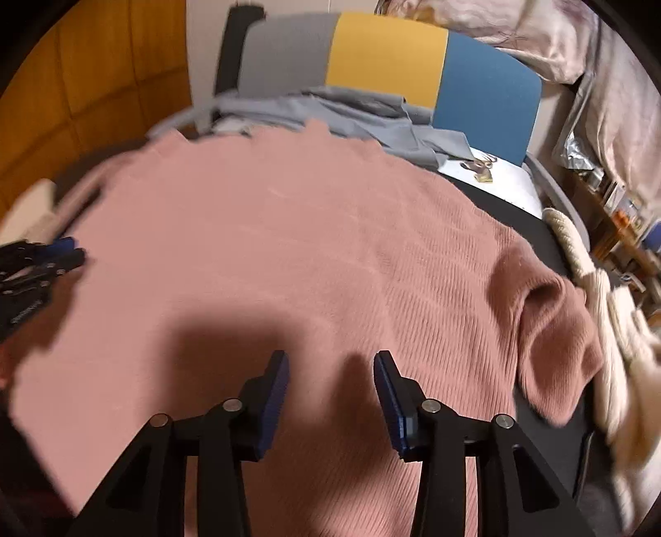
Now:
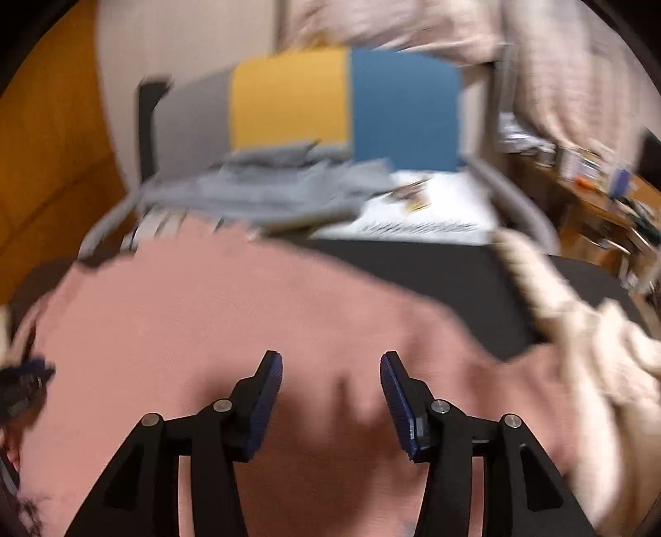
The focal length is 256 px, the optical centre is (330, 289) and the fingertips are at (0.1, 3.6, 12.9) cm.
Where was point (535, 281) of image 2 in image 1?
[577, 251]
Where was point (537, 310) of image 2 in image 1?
[576, 269]
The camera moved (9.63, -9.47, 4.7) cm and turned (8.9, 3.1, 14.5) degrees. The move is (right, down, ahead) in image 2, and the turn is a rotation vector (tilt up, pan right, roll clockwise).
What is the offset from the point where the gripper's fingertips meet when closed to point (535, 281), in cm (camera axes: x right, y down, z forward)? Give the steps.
Same point in image 1: (577, 251)
Lens distortion: too large to triangulate
Estimated depth: about 21.8 cm
Right of the camera: about 23.0 cm
Down from the camera: about -1.0 cm
From the fingertips = (right, down, depth) - fingertips = (23.0, -1.0, 21.8) - (0.1, 3.6, 12.9) = (22.9, -4.6, 8.9) cm
Would the fingertips close on that exact spot? no
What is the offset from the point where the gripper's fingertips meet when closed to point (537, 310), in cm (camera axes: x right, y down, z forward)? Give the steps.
Same point in image 1: (576, 269)
Lens distortion: too large to triangulate
Estimated depth: about 20.1 cm
Right of the camera: about 21.6 cm
Down from the camera: about 2.2 cm
From the fingertips = (right, down, depth) - fingertips = (21.6, 2.2, 20.1) - (0.1, 3.6, 12.9) = (21.5, -1.4, 7.2) cm
Would the fingertips close on that exact spot? no
